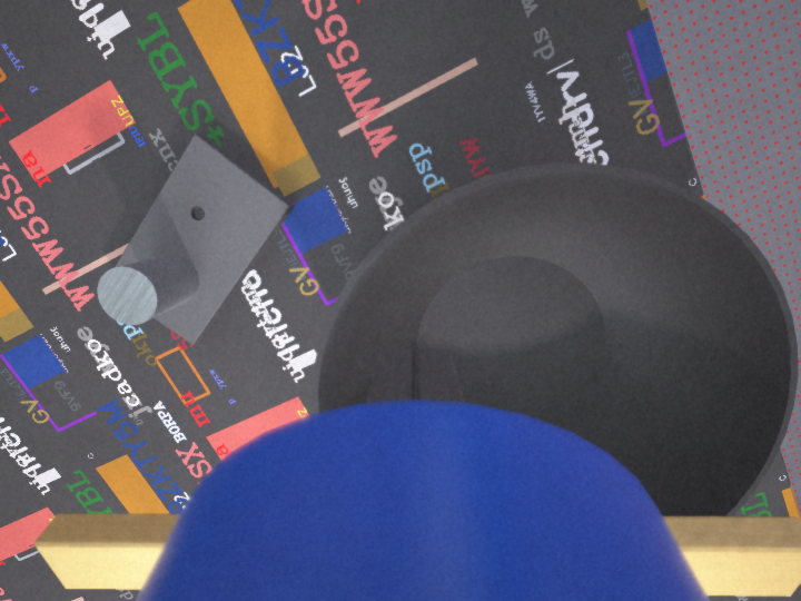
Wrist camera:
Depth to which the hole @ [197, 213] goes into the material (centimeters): 0.3
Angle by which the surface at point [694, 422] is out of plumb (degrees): 29
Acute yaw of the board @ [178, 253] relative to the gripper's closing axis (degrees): 51
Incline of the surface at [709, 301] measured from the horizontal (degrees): 62
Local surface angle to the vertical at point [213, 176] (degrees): 90
